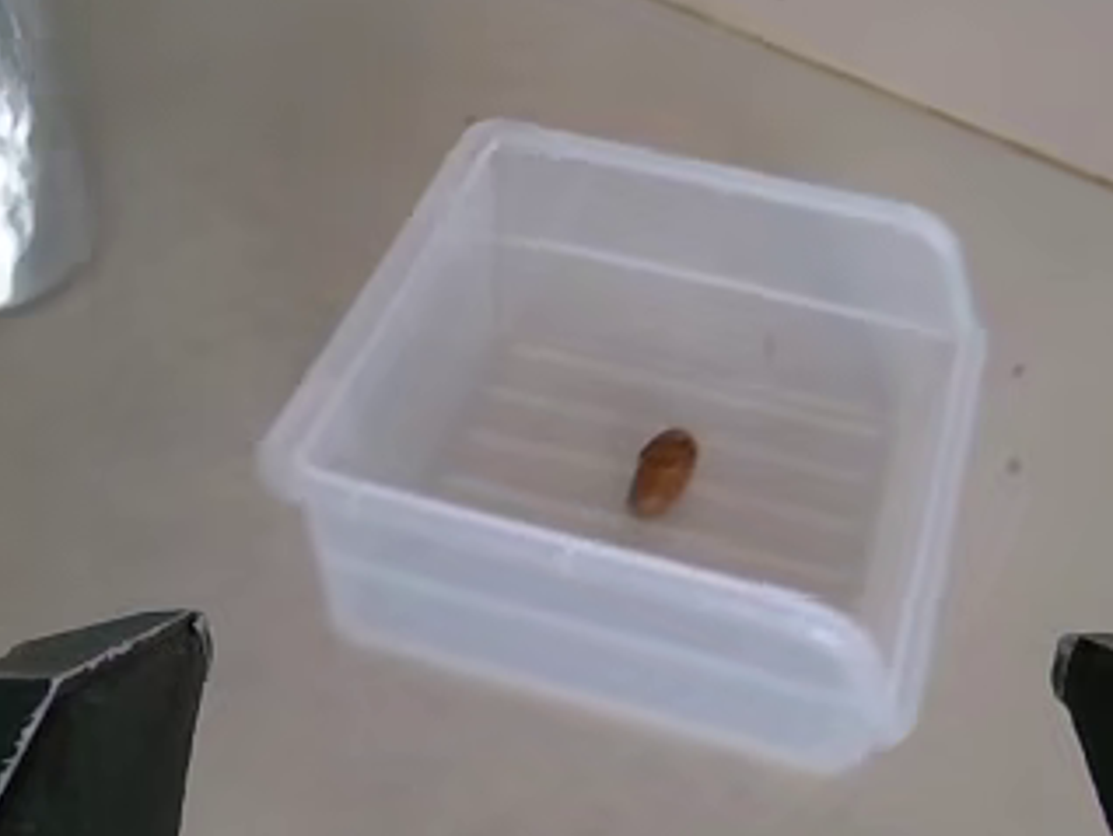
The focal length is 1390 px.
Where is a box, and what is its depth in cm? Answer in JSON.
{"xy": [582, 299], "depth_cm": 29.9}
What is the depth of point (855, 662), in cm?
21.2
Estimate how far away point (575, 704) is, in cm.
23.8
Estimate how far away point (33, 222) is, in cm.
29.2
